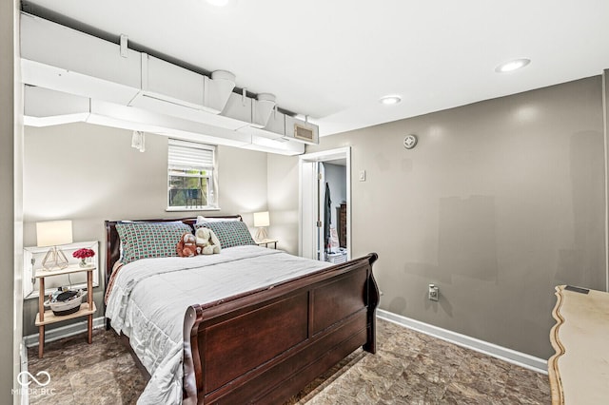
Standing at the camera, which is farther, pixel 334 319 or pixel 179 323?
pixel 334 319

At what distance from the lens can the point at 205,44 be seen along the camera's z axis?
1.74m

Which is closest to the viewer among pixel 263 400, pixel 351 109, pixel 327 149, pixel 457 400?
pixel 263 400

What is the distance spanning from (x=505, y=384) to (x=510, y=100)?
2.43 m

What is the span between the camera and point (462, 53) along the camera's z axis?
1.84 m

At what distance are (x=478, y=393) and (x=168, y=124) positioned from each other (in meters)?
3.63

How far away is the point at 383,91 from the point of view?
247 cm

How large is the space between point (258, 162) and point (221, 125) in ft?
7.20

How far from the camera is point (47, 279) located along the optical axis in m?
2.80

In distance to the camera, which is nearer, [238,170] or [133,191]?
[133,191]

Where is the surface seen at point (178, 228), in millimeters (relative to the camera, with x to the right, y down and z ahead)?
(-1540, 320, 3357)

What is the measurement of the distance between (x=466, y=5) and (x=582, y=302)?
1780 mm

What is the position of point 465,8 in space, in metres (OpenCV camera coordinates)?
(0.82, -0.99, 1.40)

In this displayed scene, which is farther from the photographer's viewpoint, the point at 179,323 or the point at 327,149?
the point at 327,149

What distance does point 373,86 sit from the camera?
2373mm

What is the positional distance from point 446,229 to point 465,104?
129 centimetres

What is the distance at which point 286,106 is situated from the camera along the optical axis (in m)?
2.86

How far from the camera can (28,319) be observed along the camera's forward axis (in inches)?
105

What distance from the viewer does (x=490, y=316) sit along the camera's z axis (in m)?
2.63

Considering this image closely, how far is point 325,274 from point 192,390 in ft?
3.67

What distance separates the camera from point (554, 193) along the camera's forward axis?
7.61 feet

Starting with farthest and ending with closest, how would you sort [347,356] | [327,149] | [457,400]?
[327,149] > [347,356] > [457,400]

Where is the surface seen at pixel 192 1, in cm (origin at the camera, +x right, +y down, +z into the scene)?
(-55, -100, 136)
